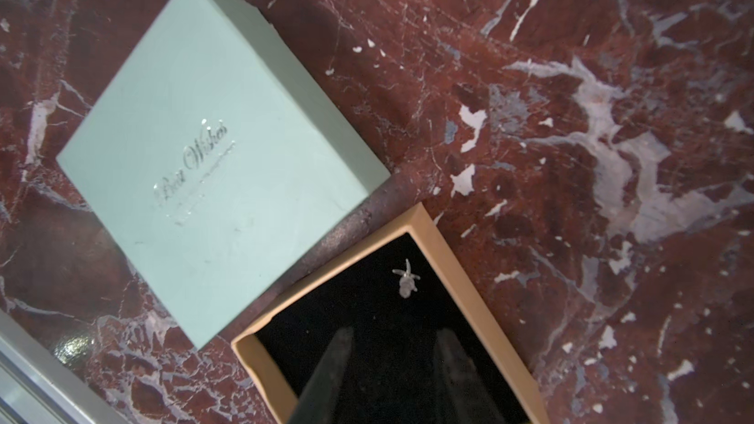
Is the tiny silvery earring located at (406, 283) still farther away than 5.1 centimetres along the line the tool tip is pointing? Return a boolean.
False
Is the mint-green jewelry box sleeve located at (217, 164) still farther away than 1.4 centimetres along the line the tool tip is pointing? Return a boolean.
True
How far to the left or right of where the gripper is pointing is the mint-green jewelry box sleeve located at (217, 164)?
6.1 centimetres to the left.
